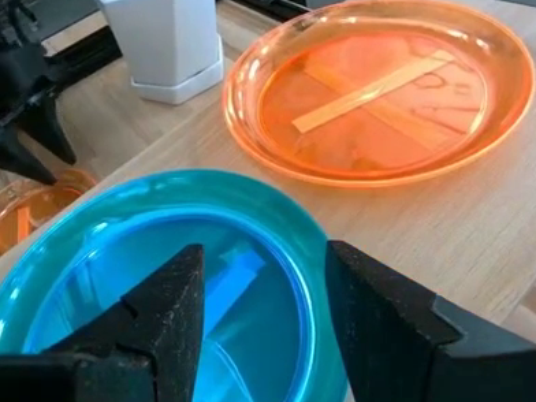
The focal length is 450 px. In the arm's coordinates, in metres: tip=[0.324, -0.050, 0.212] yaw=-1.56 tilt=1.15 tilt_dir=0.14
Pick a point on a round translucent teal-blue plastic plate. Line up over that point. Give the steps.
Round translucent teal-blue plastic plate: at (272, 378)
Going straight down, the gripper lands at: (304, 350)
Offset right in the image: about -0.012 m
Offset up in the image: about -0.005 m
Image right, in the arm's axes = (cos(yaw), sin(yaw)) = (cos(-1.56), sin(-1.56)) = (0.011, -1.000)
Image up, in the arm's axes = (-sin(yaw), cos(yaw)) = (1.000, 0.011)
Move = offset right * image right + offset up * image up = -0.012 * (0.011, -1.000) + (-0.005) * (1.000, 0.011) = (-0.005, 0.012) m
Goal = tip + move = (0.324, -0.050) + (-0.005, 0.012) = (0.319, -0.038) m
Length of the move = sqrt((-0.005)^2 + 0.012^2) = 0.013 m
Already lined up (within 0.02 m)? 0.013 < 0.02, so yes
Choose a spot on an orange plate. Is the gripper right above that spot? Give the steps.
Orange plate: at (378, 90)
Going straight down, the gripper lands at: (304, 350)
Offset right in the image: about 0.057 m
Offset up in the image: about 0.145 m
Image right, in the arm's axes = (cos(yaw), sin(yaw)) = (cos(-1.56), sin(-1.56)) = (0.011, -1.000)
Image up, in the arm's axes = (-sin(yaw), cos(yaw)) = (1.000, 0.011)
Move = offset right * image right + offset up * image up = 0.057 * (0.011, -1.000) + 0.145 * (1.000, 0.011) = (0.146, -0.055) m
Goal = tip + move = (0.324, -0.050) + (0.146, -0.055) = (0.470, -0.105) m
Length of the move = sqrt(0.146^2 + (-0.055)^2) = 0.156 m
Lined up (within 0.02 m)? 0.156 >= 0.02, so no
